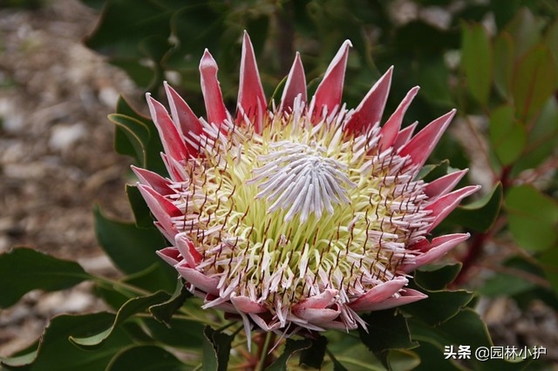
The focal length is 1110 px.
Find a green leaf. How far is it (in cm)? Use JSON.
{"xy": [120, 319], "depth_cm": 61.8}
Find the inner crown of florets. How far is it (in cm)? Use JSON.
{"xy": [299, 209], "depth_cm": 61.1}
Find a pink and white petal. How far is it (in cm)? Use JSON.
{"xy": [250, 88], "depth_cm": 65.0}
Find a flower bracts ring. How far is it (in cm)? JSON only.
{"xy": [298, 200], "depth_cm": 61.1}
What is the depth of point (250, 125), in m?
0.648
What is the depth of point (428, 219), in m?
0.616
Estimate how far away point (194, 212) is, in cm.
61.6
